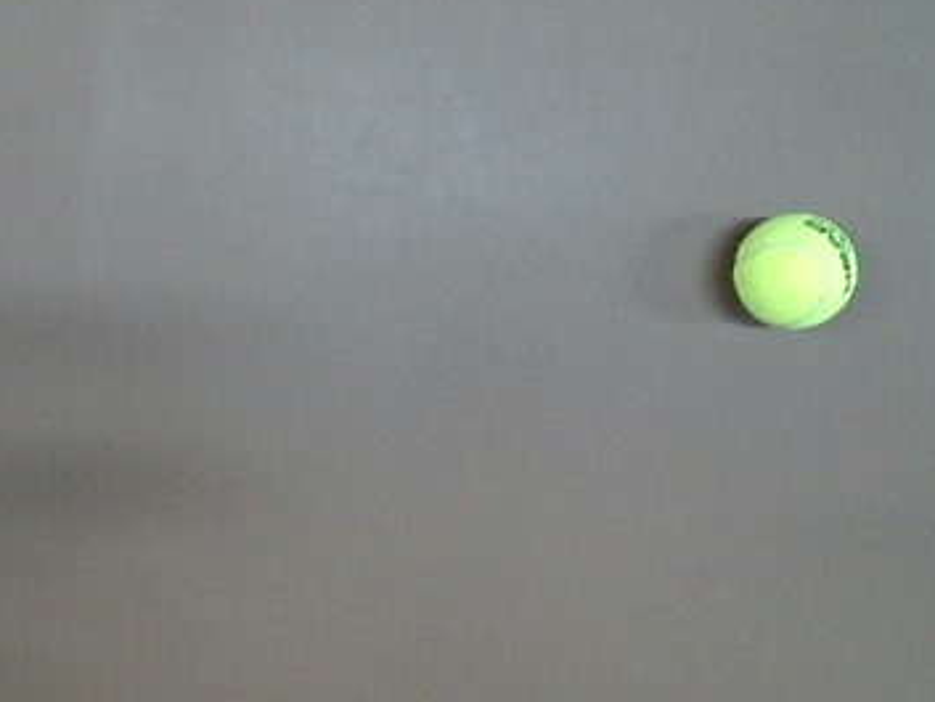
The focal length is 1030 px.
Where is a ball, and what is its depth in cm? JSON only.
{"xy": [798, 271], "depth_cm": 56.8}
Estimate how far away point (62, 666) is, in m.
0.62
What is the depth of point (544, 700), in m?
0.65
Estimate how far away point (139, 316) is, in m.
0.59
